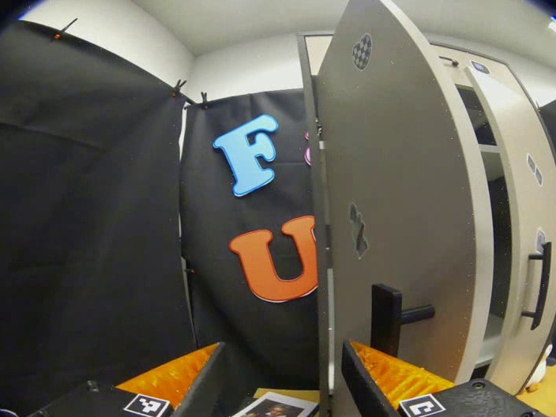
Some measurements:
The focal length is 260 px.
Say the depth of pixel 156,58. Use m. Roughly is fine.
1.31 m

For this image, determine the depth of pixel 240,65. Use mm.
1630 mm

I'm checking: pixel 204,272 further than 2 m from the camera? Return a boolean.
false

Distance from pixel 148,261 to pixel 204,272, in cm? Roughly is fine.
26 cm

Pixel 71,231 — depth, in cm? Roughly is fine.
50 cm

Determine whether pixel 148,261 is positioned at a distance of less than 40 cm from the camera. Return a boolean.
false

